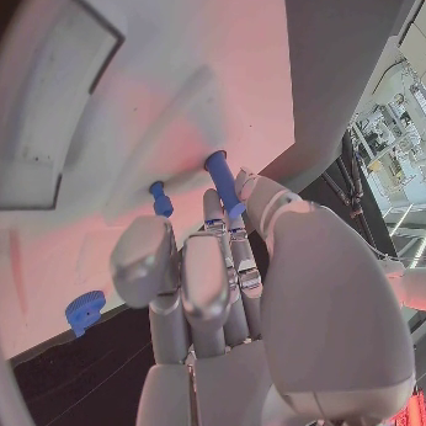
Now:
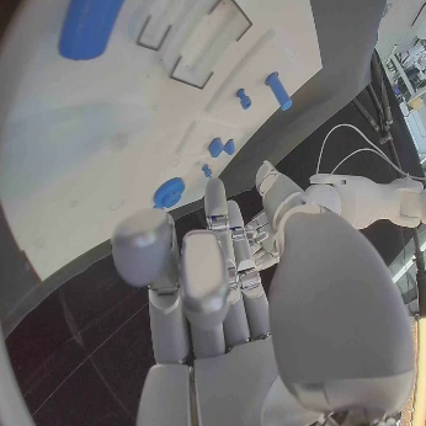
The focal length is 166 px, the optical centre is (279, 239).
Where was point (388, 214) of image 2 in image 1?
hidden
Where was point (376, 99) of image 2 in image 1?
[345, 171]
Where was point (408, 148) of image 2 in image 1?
[373, 213]
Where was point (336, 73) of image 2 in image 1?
[310, 147]
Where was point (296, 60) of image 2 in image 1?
[256, 130]
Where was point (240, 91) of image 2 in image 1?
[156, 186]
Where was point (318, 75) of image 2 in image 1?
[289, 151]
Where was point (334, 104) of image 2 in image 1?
[302, 180]
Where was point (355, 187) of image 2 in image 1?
hidden
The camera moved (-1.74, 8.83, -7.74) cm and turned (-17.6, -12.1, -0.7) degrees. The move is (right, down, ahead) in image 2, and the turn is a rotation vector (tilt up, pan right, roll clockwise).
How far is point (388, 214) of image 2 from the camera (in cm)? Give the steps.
Same point in image 1: hidden, so can't triangulate
Depth by eye ≈ 39.2 cm
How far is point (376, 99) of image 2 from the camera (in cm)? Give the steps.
Same point in image 1: (345, 171)
Lens distortion: too large to triangulate
Depth by eye ≈ 56.8 cm
